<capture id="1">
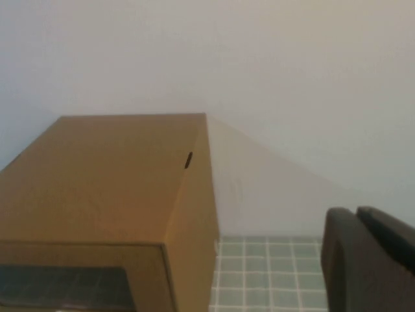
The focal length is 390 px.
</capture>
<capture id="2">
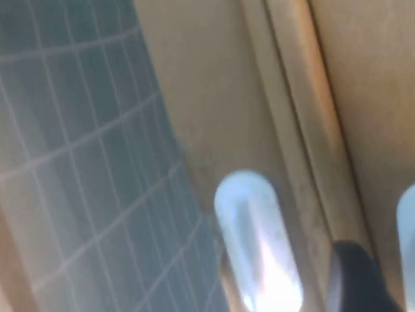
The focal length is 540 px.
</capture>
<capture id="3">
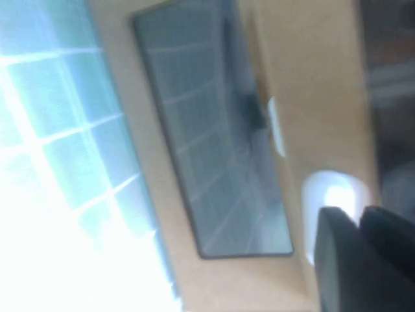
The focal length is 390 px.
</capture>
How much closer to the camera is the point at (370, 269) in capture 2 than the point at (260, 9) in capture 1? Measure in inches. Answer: 17.8 inches.
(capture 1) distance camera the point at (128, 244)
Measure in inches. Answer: 15.8 inches.
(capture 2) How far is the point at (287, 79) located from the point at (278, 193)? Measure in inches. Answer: 1.1 inches.
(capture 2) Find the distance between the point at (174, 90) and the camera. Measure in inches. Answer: 5.3 inches.
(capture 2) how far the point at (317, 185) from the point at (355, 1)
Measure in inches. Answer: 1.6 inches.
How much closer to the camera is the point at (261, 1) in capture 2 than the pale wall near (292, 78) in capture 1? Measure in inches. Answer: 18.5 inches.
